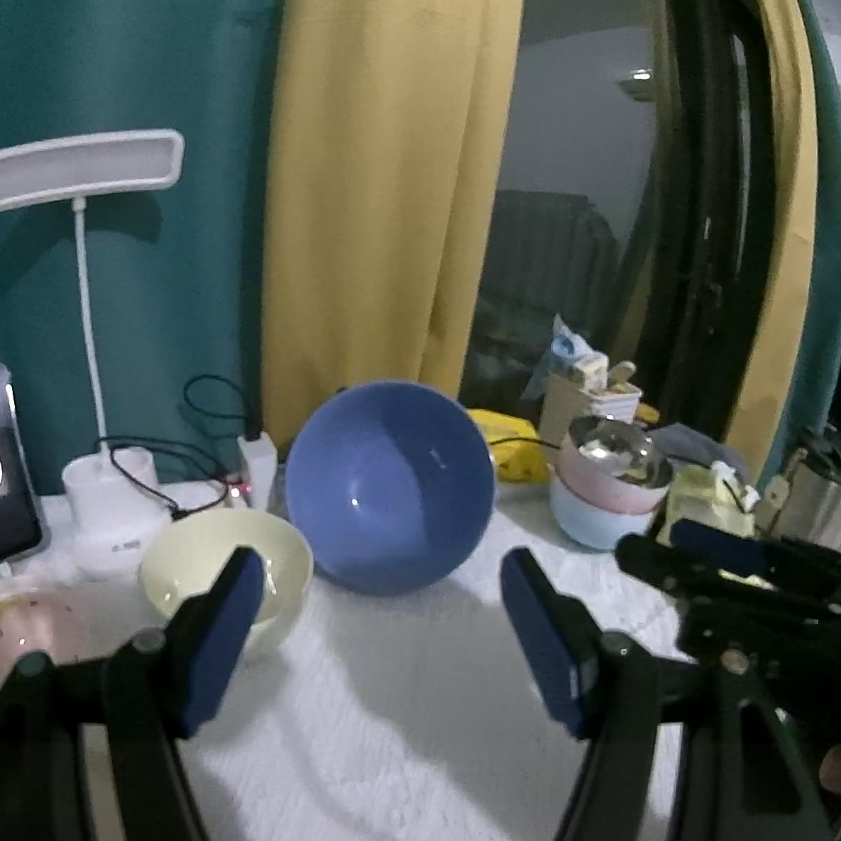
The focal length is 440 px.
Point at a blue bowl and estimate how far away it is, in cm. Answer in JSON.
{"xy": [391, 476], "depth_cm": 41.5}
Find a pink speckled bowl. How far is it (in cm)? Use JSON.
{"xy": [40, 614], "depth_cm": 23.1}
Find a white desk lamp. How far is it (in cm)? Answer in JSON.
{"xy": [119, 518], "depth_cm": 34.4}
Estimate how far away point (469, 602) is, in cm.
34.1
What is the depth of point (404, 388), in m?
0.356
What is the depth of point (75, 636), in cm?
22.6
